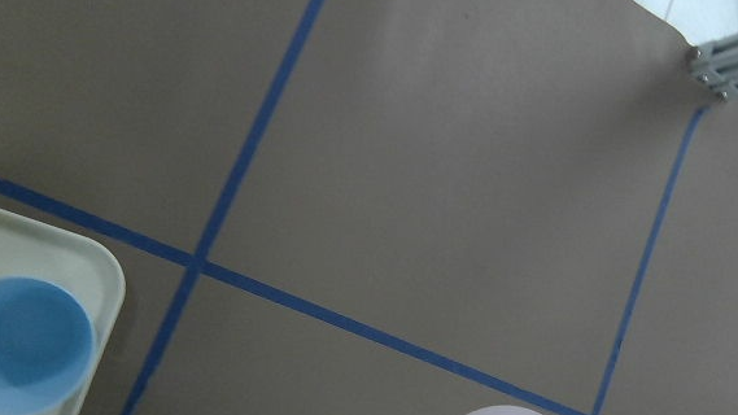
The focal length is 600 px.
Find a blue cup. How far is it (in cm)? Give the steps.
Position in the image: (33, 336)
Edge pixels: (33, 279), (33, 413)
Span in pixels = 413 - 279 = 134 px
Physical span ~ 8.0 cm
Depth = focal length * physical span / span in pixels = 600 * 8.0 / 134 = 35.8 cm
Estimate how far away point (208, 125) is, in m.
0.422
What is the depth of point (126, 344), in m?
0.408
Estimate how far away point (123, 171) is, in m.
0.401
